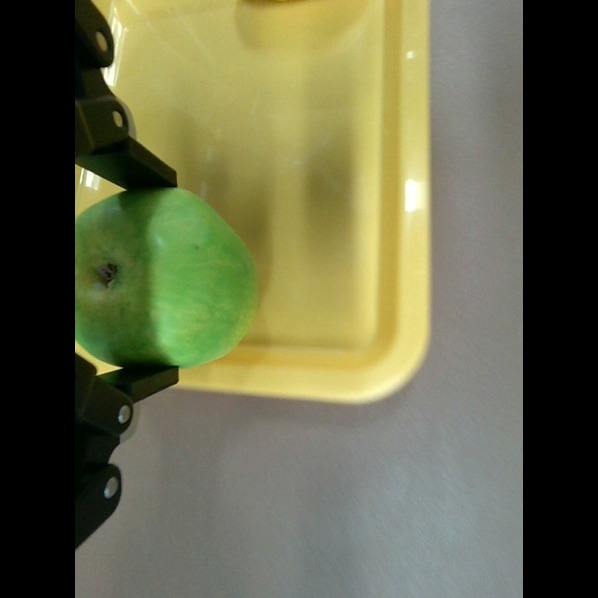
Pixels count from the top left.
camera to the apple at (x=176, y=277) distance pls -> 12.3 centimeters
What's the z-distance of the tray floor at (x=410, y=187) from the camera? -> 18.4 centimeters
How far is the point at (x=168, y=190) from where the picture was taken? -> 13.7 centimeters
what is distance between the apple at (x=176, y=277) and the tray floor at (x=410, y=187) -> 12.7 centimeters
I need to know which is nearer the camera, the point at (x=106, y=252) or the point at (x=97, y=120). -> the point at (x=97, y=120)
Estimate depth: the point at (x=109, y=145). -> 10.6 centimeters
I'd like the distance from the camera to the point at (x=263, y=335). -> 20.6 centimeters
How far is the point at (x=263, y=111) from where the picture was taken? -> 23.5 centimeters
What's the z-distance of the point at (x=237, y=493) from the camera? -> 20.0 centimeters
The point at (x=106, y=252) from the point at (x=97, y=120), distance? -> 4.3 centimeters
